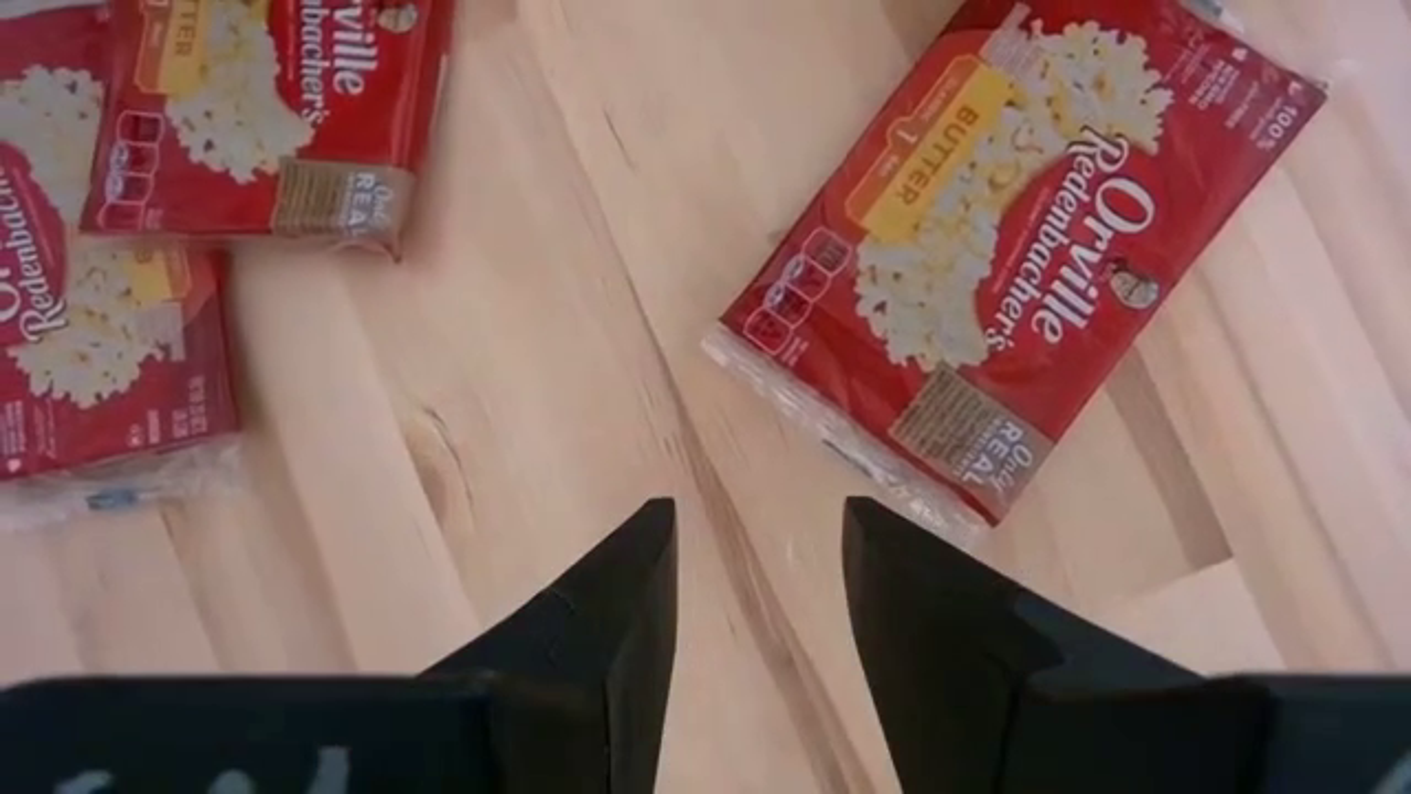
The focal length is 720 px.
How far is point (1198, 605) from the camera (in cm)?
21.9
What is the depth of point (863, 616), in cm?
9.5
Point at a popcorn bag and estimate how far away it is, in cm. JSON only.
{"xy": [1070, 144], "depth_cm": 21.3}
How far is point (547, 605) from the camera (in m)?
0.070
